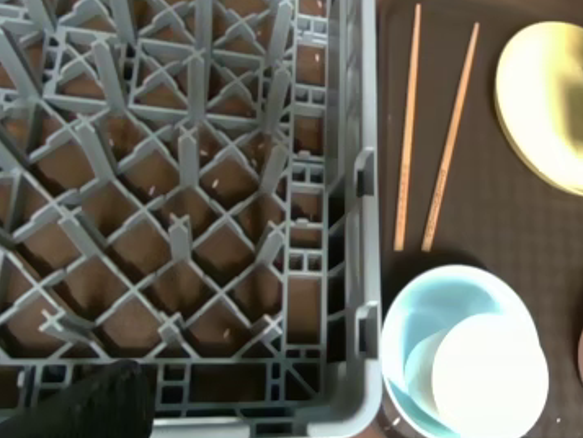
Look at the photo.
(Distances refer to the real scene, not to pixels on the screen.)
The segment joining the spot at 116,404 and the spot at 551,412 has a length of forty centimetres.
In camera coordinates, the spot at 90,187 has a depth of thirty-eight centimetres.
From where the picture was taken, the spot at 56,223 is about thirty-seven centimetres away.
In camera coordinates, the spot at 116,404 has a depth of ten centimetres.
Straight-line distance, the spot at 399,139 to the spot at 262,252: seventeen centimetres.
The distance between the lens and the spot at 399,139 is forty-four centimetres.
